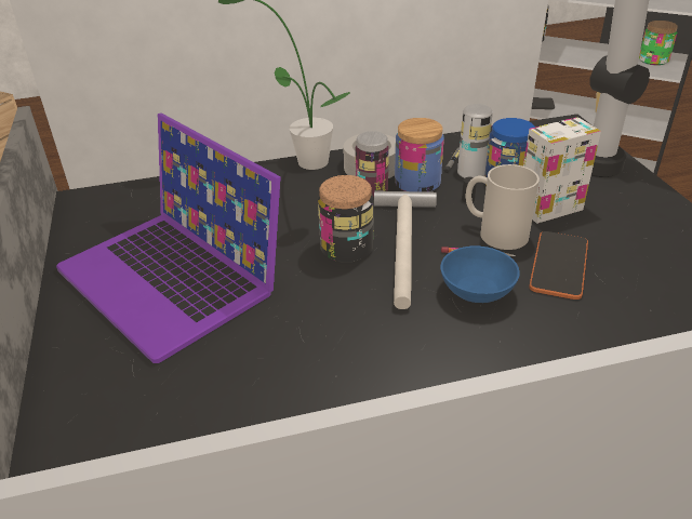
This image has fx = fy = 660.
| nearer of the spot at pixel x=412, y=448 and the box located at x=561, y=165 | spot at pixel x=412, y=448 |
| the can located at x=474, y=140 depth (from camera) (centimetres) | 121 |
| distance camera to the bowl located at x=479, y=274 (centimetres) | 103 |
